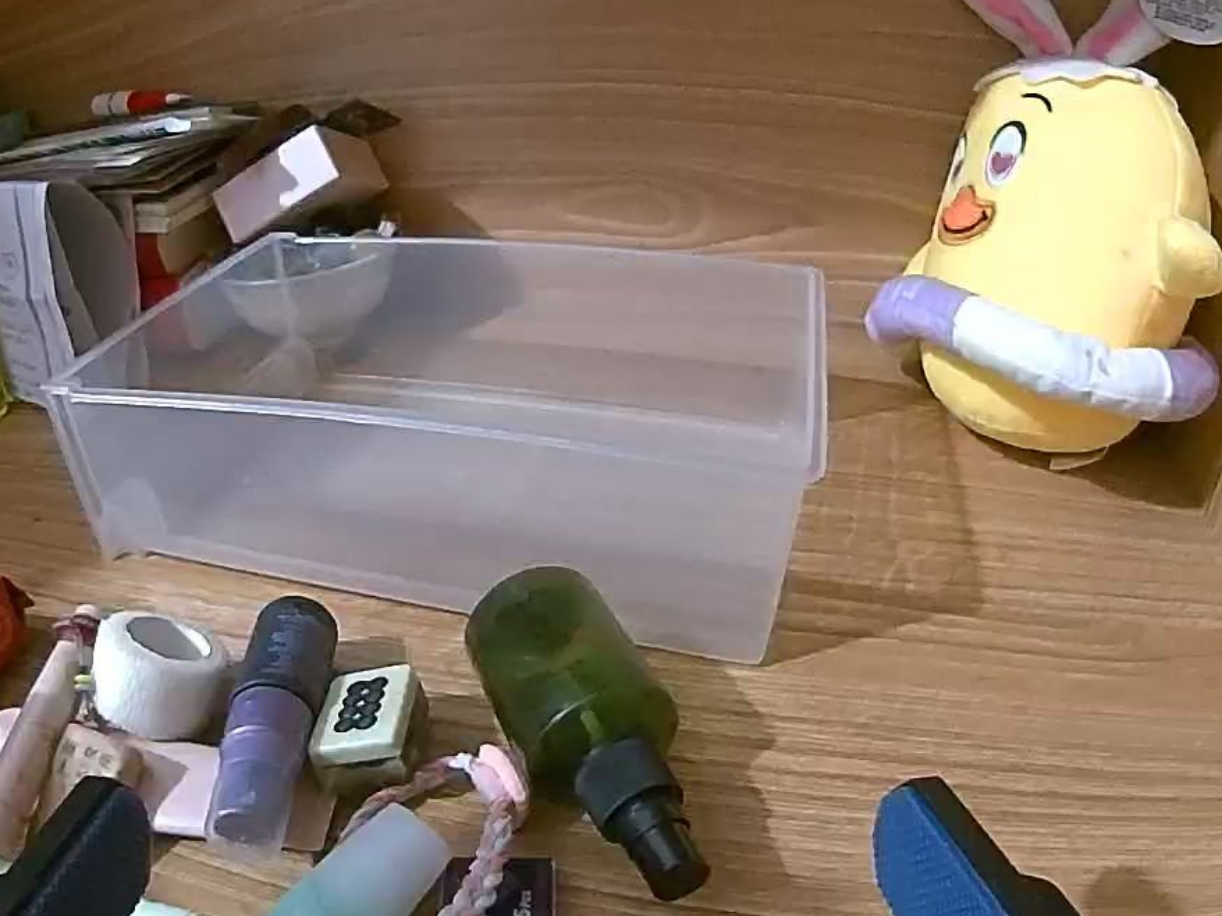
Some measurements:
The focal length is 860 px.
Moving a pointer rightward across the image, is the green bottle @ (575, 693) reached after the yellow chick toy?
no
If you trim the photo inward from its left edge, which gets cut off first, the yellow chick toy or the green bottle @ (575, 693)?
the green bottle
